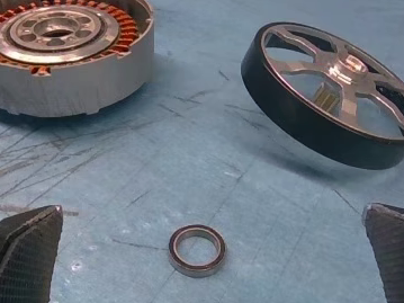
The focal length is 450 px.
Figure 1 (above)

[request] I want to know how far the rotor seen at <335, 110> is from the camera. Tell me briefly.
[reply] The rotor seen at <335, 110> sits 184 millimeters from the camera.
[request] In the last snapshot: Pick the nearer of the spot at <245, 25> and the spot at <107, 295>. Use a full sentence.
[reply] Looking at the spot at <245, 25> and the spot at <107, 295>, the camera sits closer to the spot at <107, 295>.
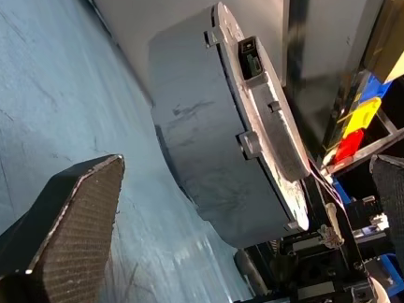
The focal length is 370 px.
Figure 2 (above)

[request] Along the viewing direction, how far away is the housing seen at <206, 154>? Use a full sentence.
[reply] The z-distance from the camera to the housing seen at <206, 154> is 99 millimeters.
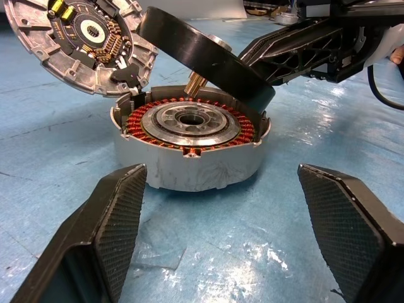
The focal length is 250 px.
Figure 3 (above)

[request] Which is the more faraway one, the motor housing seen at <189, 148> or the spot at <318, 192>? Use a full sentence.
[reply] Of the motor housing seen at <189, 148> and the spot at <318, 192>, the camera is farther from the motor housing seen at <189, 148>.
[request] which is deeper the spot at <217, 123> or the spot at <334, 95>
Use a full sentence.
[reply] In this photo, of the spot at <217, 123> and the spot at <334, 95>, the more distant one is the spot at <334, 95>.
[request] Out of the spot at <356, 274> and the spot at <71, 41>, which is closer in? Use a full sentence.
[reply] Depth-wise, of the spot at <356, 274> and the spot at <71, 41>, the nearer is the spot at <356, 274>.
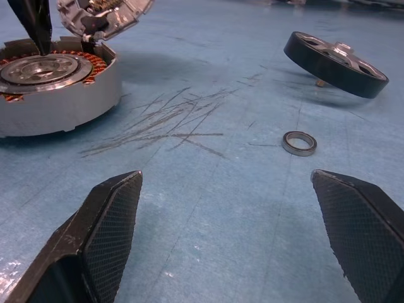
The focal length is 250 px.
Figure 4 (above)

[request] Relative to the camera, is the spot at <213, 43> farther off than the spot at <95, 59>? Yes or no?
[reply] yes
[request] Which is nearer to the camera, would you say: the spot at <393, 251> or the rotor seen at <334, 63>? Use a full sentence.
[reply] Measured from the camera, the closer of the spot at <393, 251> and the rotor seen at <334, 63> is the spot at <393, 251>.
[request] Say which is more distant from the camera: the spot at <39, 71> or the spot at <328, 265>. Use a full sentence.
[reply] For the spot at <39, 71> versus the spot at <328, 265>, the deeper object is the spot at <39, 71>.
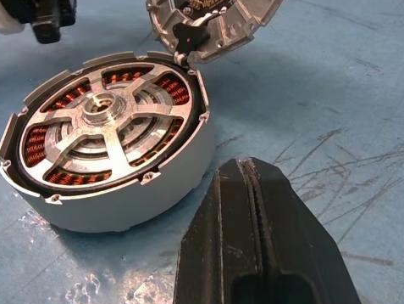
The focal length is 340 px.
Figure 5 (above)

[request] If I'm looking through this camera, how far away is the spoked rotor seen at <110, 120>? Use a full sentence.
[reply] The spoked rotor seen at <110, 120> is at a depth of 145 millimeters.
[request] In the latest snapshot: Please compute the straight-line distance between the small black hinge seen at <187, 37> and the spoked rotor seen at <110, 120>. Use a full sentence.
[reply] distance from the small black hinge seen at <187, 37> to the spoked rotor seen at <110, 120> is roughly 57 millimeters
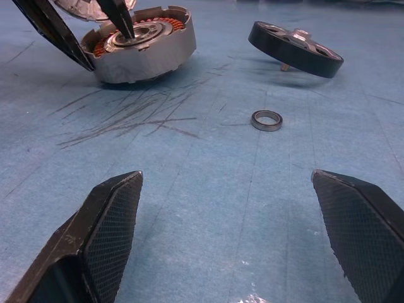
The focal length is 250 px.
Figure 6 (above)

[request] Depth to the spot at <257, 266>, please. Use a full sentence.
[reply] From where the picture was taken, the spot at <257, 266> is about 97 millimeters away.
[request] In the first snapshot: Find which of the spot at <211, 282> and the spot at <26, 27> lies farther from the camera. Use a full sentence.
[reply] Of the pair the spot at <211, 282> and the spot at <26, 27>, the one farther out is the spot at <26, 27>.
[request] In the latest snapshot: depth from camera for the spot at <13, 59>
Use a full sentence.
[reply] In camera coordinates, the spot at <13, 59> has a depth of 247 millimeters.
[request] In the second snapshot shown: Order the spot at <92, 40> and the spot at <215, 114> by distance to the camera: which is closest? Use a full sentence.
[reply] From the camera's viewpoint, the closer of the spot at <92, 40> and the spot at <215, 114> is the spot at <215, 114>.
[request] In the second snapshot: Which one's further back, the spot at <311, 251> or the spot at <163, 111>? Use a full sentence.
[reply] Between the spot at <311, 251> and the spot at <163, 111>, the more distant from the lens is the spot at <311, 251>.
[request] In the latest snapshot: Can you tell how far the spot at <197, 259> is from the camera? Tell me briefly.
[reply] The depth at the spot at <197, 259> is 99 millimeters.
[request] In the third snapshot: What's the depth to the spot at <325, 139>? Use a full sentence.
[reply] The camera sees the spot at <325, 139> at a depth of 212 millimeters.
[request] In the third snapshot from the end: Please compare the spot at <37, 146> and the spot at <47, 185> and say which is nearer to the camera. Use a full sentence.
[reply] Checking the spot at <37, 146> against the spot at <47, 185>, the one with less depth is the spot at <47, 185>.
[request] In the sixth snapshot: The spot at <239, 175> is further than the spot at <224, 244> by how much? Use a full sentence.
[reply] The camera's distance to the spot at <239, 175> is greater than its distance to the spot at <224, 244> by 30 millimeters.
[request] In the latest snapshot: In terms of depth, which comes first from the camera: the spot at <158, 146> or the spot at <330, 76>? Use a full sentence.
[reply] Comparing how far the spot at <158, 146> and the spot at <330, 76> are from the camera, the nearer is the spot at <158, 146>.
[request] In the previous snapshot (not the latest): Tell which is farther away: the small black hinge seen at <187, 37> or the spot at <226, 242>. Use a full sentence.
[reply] Seen from the camera, of the small black hinge seen at <187, 37> and the spot at <226, 242> the further one is the small black hinge seen at <187, 37>.
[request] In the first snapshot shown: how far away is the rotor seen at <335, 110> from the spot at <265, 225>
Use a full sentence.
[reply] The straight-line distance between the spot at <265, 225> and the rotor seen at <335, 110> is 55 millimeters.
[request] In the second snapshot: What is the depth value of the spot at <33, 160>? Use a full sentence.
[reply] The distance from the camera to the spot at <33, 160> is 175 millimeters.
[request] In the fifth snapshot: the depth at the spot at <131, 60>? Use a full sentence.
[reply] The spot at <131, 60> has a depth from the camera of 178 millimeters.
